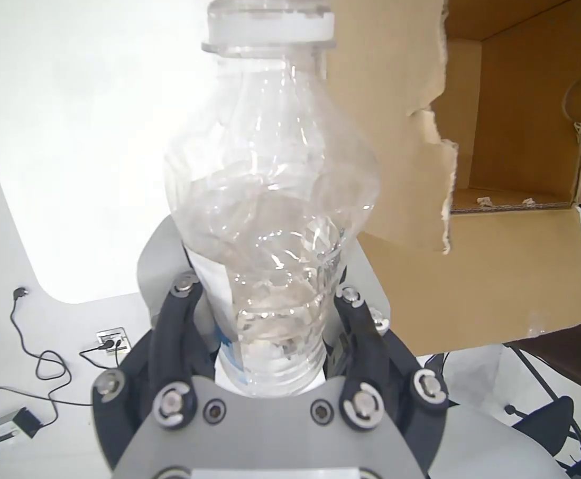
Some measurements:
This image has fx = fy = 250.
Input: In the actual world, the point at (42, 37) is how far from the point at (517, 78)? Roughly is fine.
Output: 57cm
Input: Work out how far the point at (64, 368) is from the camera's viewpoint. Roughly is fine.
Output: 98cm
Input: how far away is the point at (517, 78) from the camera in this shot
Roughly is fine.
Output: 26cm
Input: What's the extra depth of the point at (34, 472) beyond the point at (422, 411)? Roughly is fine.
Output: 97cm
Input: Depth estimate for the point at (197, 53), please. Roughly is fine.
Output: 31cm
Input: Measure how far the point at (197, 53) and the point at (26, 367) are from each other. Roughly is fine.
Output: 146cm
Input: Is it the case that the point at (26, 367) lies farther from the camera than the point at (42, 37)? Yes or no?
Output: Yes
